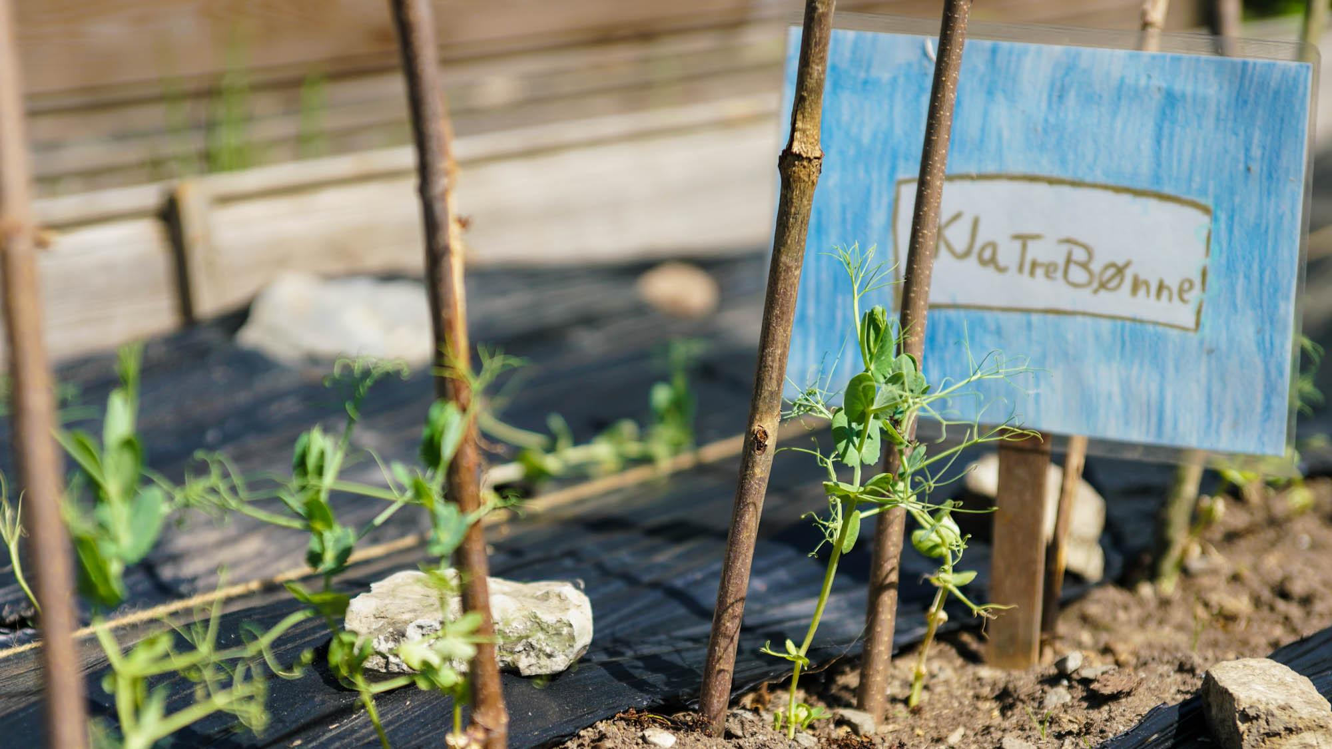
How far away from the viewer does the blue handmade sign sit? 797 millimetres
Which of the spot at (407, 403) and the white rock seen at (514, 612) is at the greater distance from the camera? the spot at (407, 403)
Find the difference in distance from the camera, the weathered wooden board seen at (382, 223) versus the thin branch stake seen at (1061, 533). 553 millimetres
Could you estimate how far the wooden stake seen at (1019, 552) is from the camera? 825 millimetres
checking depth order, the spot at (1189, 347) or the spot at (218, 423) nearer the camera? the spot at (1189, 347)
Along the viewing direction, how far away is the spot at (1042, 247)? 804 millimetres
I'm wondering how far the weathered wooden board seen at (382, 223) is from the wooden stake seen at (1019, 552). 792 millimetres
